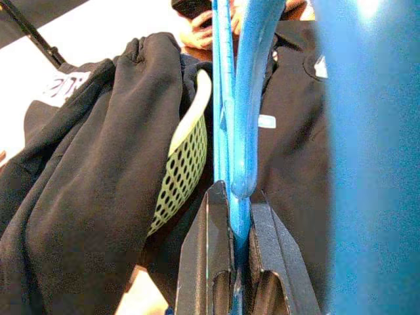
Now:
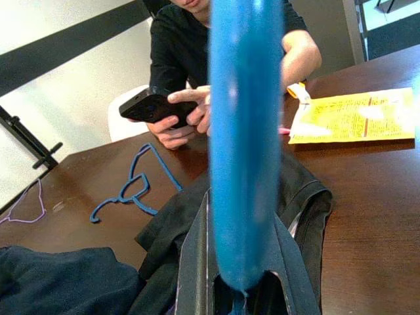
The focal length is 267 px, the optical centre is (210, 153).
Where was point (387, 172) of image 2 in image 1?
hidden
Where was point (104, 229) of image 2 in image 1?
hidden
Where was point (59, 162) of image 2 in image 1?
hidden
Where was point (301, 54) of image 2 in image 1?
out of view
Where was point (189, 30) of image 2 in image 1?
out of view
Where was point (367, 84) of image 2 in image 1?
out of view
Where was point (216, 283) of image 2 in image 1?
on the gripper
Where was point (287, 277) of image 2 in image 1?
on the gripper
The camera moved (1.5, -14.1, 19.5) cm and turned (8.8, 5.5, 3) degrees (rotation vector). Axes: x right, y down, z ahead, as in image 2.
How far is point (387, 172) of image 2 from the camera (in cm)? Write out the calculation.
Same point in image 1: hidden, so can't triangulate
Depth by eye ≈ 28.7 cm
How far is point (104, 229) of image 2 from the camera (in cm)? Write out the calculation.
Same point in image 1: hidden, so can't triangulate
Depth by eye ≈ 46.9 cm
